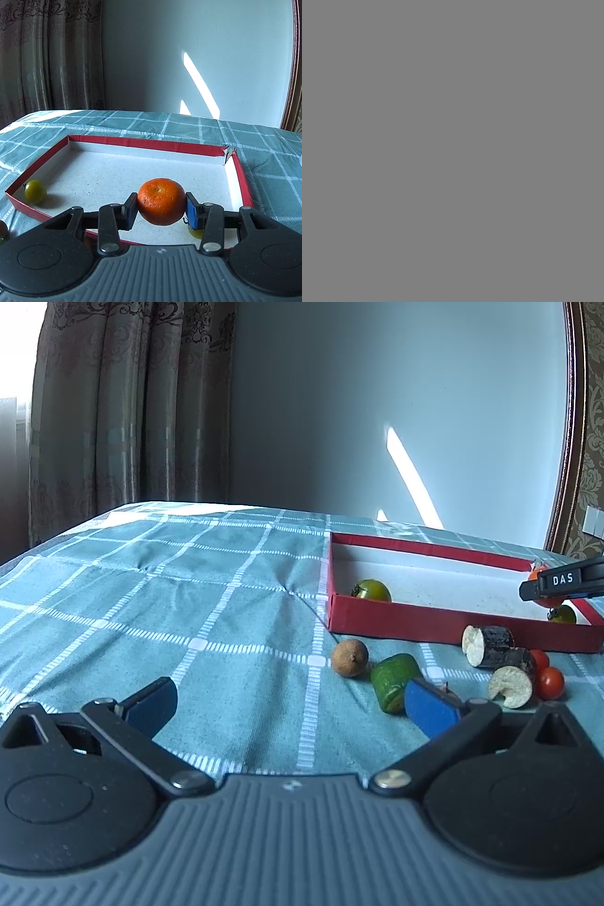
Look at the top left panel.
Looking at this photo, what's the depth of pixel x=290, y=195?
The camera is 216 millimeters from pixel x=290, y=195.

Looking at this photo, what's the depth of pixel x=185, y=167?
The camera is 286 millimeters from pixel x=185, y=167.

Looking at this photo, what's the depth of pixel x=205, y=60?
The camera is 838 millimeters from pixel x=205, y=60.

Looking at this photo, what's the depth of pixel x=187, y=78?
The camera is 940 millimeters from pixel x=187, y=78.

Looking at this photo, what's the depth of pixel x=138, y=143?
The camera is 308 millimeters from pixel x=138, y=143.

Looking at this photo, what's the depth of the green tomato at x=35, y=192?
The camera is 195 millimeters from the green tomato at x=35, y=192.

